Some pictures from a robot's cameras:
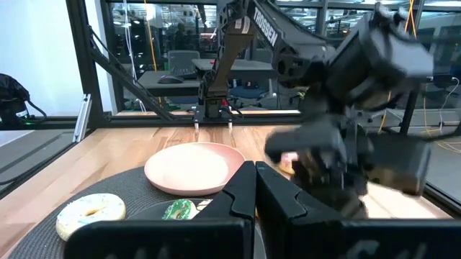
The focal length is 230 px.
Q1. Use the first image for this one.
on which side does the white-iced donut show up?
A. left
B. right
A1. A

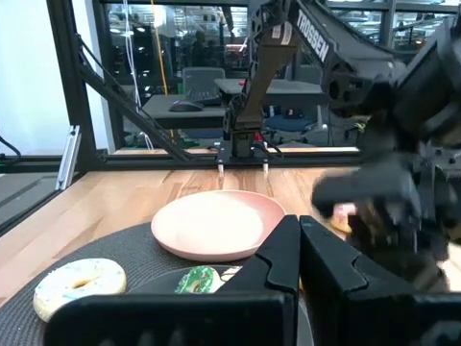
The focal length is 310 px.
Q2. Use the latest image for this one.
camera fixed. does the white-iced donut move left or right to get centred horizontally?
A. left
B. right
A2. B

